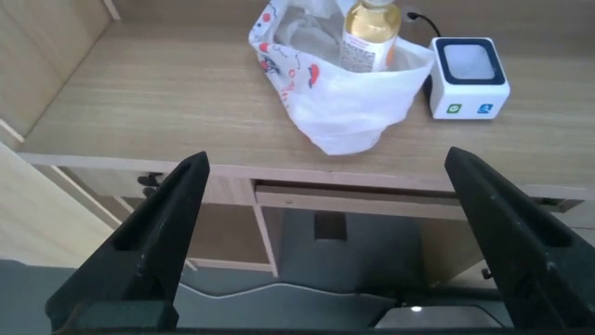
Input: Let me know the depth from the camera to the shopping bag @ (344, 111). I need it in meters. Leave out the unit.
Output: 0.348
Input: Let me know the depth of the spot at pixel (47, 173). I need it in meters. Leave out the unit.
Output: 0.464
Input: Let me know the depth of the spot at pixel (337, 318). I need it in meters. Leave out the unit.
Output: 0.916
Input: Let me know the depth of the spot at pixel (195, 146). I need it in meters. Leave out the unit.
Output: 0.412
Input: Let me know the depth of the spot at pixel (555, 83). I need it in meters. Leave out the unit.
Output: 0.500
